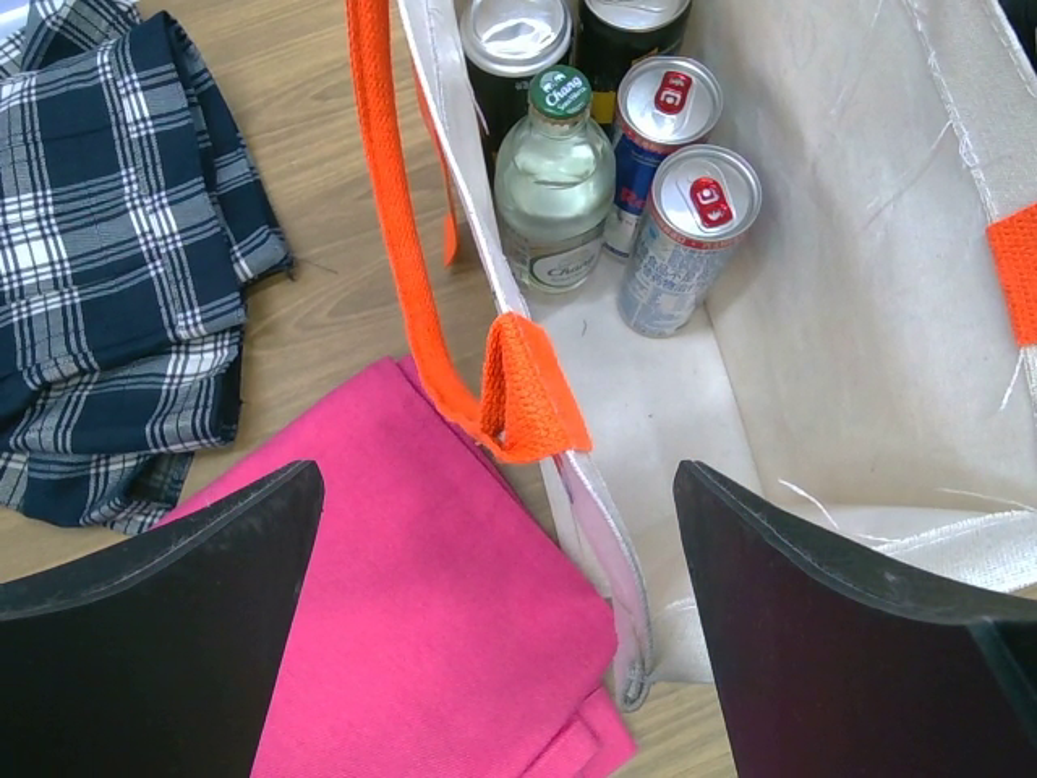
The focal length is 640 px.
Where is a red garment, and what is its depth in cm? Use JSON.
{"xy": [451, 644], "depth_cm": 35.5}
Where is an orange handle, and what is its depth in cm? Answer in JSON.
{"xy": [527, 420], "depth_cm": 15.7}
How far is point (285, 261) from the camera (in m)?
0.421
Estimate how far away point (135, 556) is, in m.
0.089
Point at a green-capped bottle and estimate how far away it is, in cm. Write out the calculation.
Pixel: (556, 162)
Opposite edges: (496, 170), (613, 186)
Span in the image = √((613 - 496)² + (186 - 170)²) = 118 px
True span ≈ 6.0 cm
Depth = focal length · true span / span in the image = 640 · 6.0 / 118 = 32.5 cm
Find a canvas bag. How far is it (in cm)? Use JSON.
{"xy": [851, 373], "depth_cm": 27.7}
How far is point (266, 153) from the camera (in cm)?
46.0
